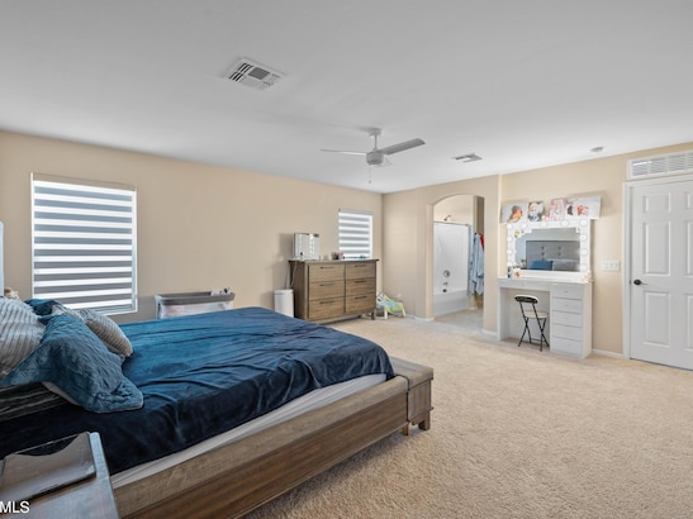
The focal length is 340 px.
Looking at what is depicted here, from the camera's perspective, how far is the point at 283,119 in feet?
10.4

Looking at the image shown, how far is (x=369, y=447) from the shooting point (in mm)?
2345

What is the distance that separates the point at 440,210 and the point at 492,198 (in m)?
2.75

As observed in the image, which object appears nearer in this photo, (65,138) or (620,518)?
(620,518)

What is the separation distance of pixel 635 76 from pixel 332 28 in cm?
211

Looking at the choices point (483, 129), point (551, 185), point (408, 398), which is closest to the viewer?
point (408, 398)

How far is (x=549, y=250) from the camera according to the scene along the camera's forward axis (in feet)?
16.1

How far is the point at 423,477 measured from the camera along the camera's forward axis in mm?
2039

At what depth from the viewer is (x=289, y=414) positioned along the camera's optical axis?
191 cm

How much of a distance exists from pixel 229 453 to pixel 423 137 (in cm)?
326

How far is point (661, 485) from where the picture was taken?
6.50 ft

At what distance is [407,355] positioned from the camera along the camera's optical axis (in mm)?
4397

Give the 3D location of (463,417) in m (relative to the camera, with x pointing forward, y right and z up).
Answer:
(2.78, 0.94, -1.28)

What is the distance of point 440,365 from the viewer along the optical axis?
4036 millimetres

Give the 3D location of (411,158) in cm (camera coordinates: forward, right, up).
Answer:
(447, 83, 130)

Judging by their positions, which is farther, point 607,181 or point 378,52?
point 607,181

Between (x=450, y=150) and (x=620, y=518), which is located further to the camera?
(x=450, y=150)

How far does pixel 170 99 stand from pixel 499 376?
4036 millimetres

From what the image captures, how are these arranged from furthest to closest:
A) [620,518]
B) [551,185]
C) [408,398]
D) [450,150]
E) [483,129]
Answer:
[551,185] → [450,150] → [483,129] → [408,398] → [620,518]

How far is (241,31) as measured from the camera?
191 cm

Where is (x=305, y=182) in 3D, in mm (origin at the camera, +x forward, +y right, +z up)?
(5975, -702, 1324)

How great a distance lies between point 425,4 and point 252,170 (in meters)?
3.90

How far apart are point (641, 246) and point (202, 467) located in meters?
5.04
